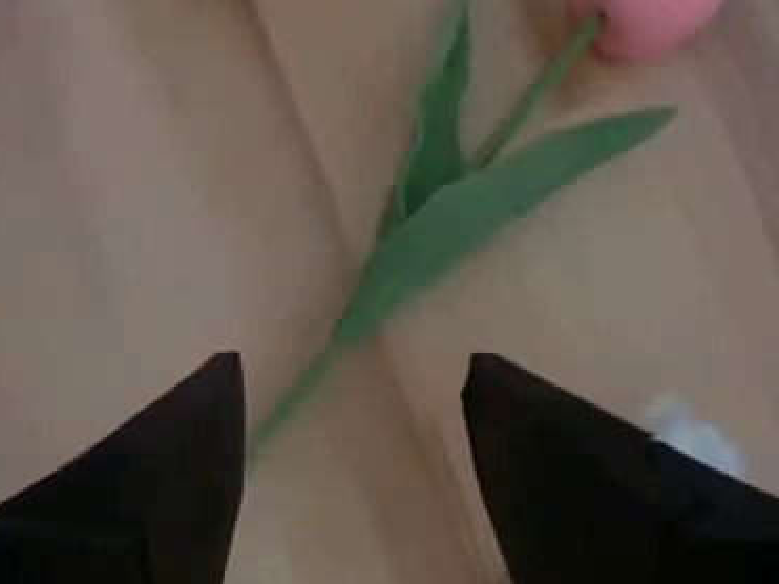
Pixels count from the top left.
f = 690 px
> Can you tell me the distance from the gripper's fingers to the green stem at (555, 72)?
Distance is 12.7 cm.
> For a straight-on approach to the leaf at (433, 162), what lateral and vertical repositioning does the gripper need first?
Just 2.6 cm right and 1.5 cm up.
> How far must the jaws travel forward to reach the level of the leaf at (433, 162)?
9.1 cm.
